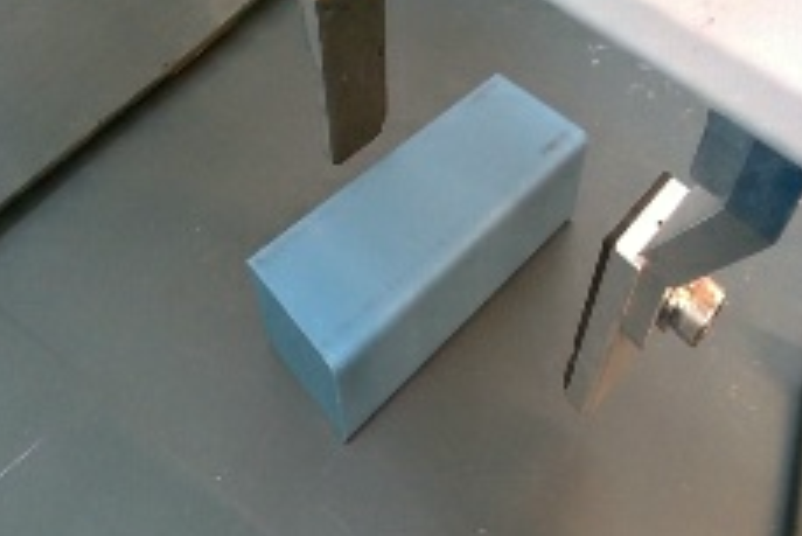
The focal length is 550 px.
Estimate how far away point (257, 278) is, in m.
0.145
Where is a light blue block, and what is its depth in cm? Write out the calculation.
Position in the image: (365, 285)
Endpoints: (288, 359), (545, 106)
Size in pixels = sqrt((545 - 288)^2 + (359 - 106)^2) = 361 px
Real size: about 10.1 cm
Depth = focal length * real size / size in pixels = 550 * 10.1 / 361 = 15.4 cm
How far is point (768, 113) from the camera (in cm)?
6.0
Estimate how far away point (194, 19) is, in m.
0.237
